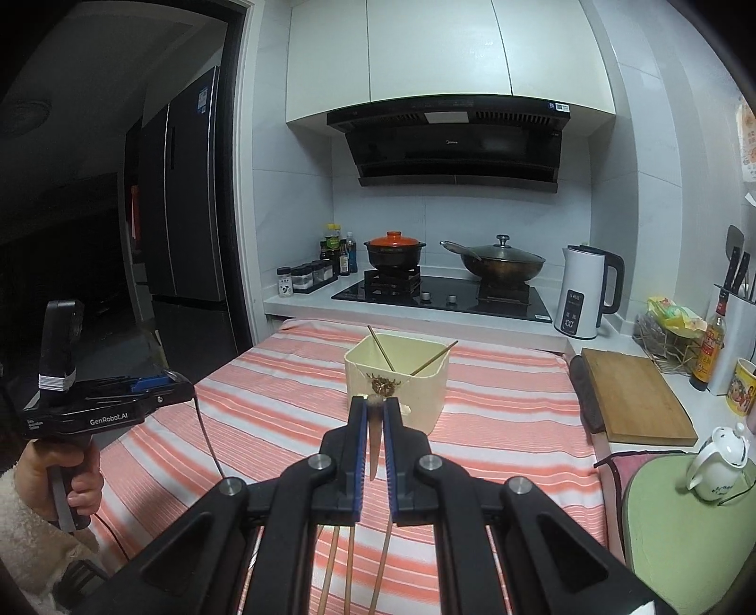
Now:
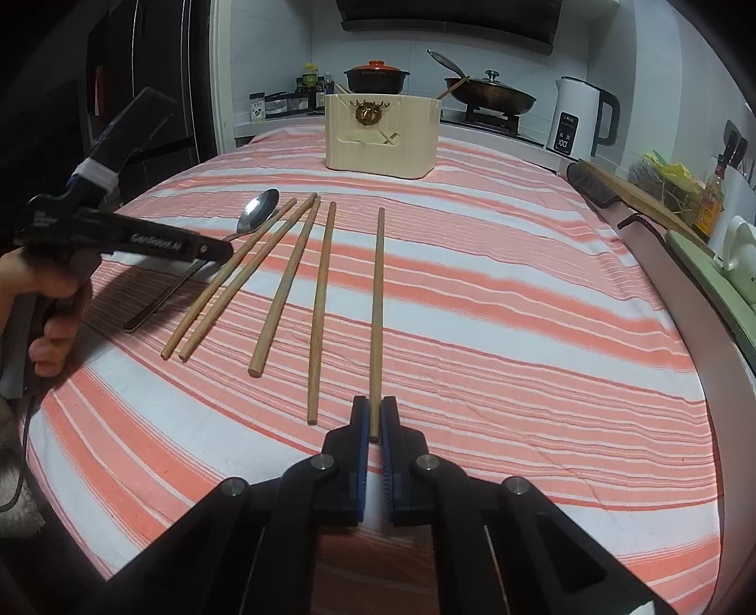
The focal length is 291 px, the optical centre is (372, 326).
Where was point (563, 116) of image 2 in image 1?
[570, 294]
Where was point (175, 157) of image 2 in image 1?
[209, 316]
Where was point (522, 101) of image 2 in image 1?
[532, 268]
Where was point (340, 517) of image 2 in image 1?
on the gripper
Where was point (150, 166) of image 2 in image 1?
[185, 314]
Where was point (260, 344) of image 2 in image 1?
out of view
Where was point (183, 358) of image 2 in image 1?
out of view
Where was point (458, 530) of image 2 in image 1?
on the gripper
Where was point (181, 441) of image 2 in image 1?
out of view
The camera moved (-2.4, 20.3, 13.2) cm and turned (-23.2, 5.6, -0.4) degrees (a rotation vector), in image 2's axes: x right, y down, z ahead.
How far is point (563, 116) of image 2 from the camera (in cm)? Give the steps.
Same point in image 1: (570, 294)
Lens distortion: too large to triangulate
Estimated depth: about 47.5 cm
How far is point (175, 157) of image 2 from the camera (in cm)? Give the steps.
Same point in image 1: (209, 316)
Lens distortion: too large to triangulate
Estimated depth: about 82.1 cm
